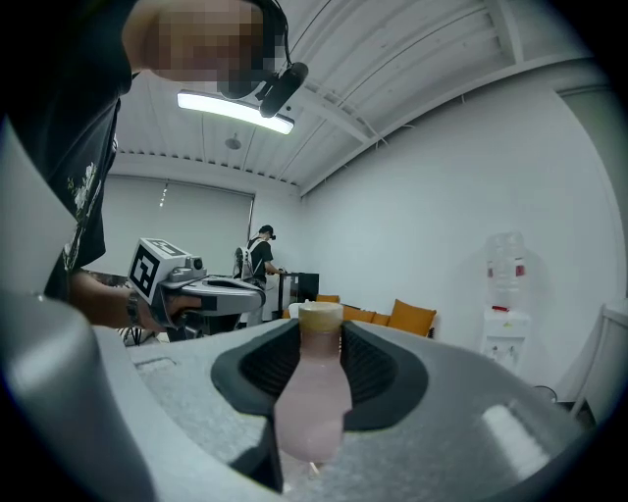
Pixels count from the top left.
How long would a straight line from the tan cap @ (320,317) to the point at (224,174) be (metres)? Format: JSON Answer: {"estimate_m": 3.41}
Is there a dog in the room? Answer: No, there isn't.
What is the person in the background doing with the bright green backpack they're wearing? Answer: The backpack is whitish-grey rather than bright green, and the person is simply wearing it on their back.
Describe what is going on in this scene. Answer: A gripper with dark ribbed jaws holds a pinkish bottle-shaped object in a white-walled room. A person in a dark shirt leans in on the left with a hand on another device that has a black-and-white marker cube. In the background, another person wearing a backpack stands near some orange cushions, and a water dispenser stands by the wall on the right.
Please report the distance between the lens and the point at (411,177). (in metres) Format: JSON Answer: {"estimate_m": 1.40}
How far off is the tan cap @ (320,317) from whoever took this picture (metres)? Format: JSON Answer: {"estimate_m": 0.10}
